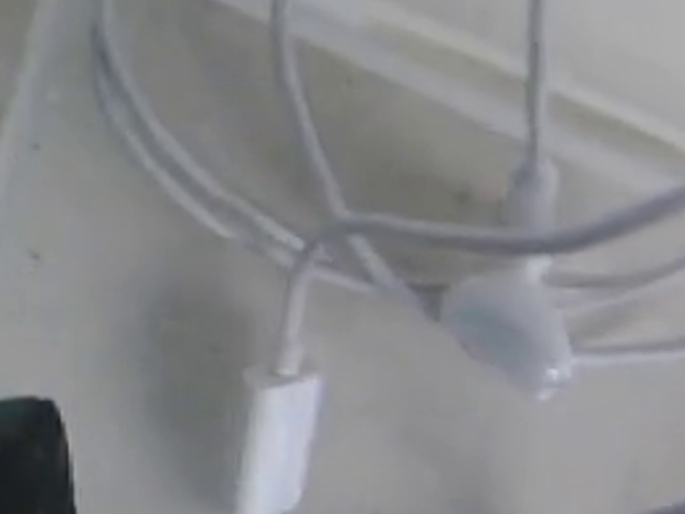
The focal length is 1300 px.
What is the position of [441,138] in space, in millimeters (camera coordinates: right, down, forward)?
(11, -14, 151)

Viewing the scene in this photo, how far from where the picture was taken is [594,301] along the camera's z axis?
155mm

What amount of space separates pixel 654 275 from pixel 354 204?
37 millimetres

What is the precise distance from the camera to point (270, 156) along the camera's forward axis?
0.15 m

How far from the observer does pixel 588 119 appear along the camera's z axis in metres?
0.15

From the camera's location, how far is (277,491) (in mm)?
165

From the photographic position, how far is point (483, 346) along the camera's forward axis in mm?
156

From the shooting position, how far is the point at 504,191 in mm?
152

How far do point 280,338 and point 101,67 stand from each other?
0.127 feet

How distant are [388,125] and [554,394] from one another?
0.127 feet

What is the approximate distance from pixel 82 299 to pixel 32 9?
0.04m

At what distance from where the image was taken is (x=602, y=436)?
16.0cm

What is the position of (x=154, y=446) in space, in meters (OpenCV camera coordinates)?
(-0.023, 0.023, 0.164)

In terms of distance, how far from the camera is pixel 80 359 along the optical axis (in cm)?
16.2

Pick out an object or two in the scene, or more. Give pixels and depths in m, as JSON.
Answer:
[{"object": "plug", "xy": [270, 465], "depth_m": 0.164}, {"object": "case", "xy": [22, 328], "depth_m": 0.161}]
